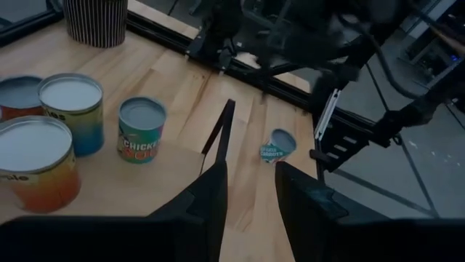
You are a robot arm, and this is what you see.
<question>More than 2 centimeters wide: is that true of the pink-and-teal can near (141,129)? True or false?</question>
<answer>True</answer>
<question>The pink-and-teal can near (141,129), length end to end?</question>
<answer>~10.2 centimeters</answer>
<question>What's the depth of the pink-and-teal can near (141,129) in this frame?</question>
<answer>~30.2 centimeters</answer>
